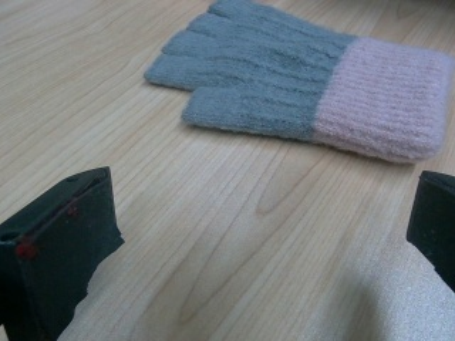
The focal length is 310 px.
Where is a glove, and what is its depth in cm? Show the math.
Location: (289, 80)
Endpoints: (162, 52), (445, 104)
Apparent size = sqrt((445 - 162)**2 + (104 - 52)**2) = 288 px
True size ~ 15.3 cm
Distance from the camera = focal length * true size / apparent size = 310 * 15.3 / 288 = 16.5 cm
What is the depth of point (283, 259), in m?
0.116
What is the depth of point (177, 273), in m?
0.114
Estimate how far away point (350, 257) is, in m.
0.115
